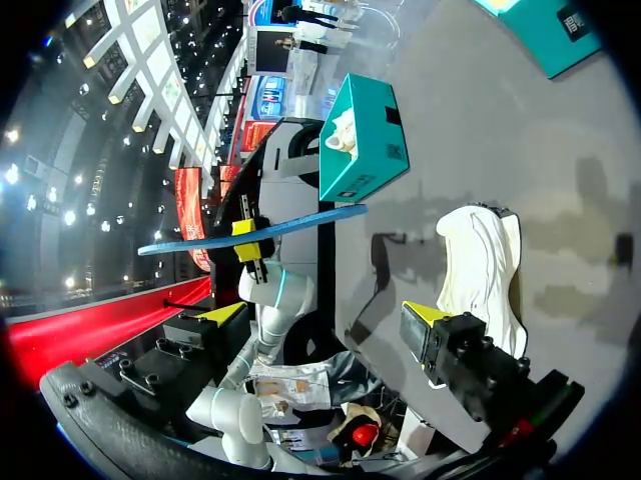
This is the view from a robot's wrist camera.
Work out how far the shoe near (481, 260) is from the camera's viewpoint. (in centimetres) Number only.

19.3

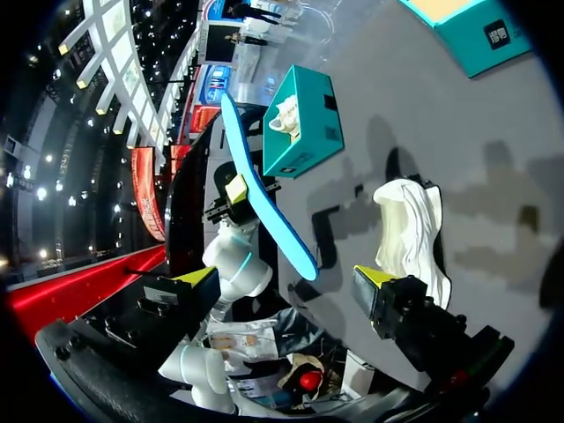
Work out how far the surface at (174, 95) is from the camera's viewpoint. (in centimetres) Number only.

574.4

